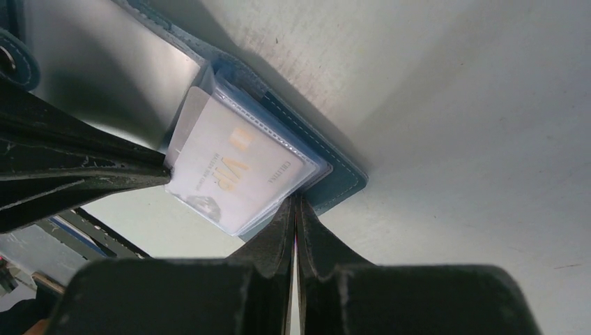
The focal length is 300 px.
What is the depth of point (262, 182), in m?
0.141
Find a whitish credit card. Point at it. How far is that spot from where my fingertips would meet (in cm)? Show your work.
Where the fingertips would meet: pixel (294, 201), depth ≈ 14.9 cm
Whitish credit card: pixel (237, 170), depth ≈ 14.1 cm
Forward = object depth - fingertip depth = 14.1 - 14.9 = -0.8 cm
Right of the fingertips ≈ -2.7 cm
Down from the fingertips ≈ -1.5 cm
Straight-line distance = √(forward² + right² + down²) = √((-0.8)² + (-2.7)² + (-1.5)²) = 3.2 cm
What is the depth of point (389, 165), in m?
0.125
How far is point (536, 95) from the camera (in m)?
0.089
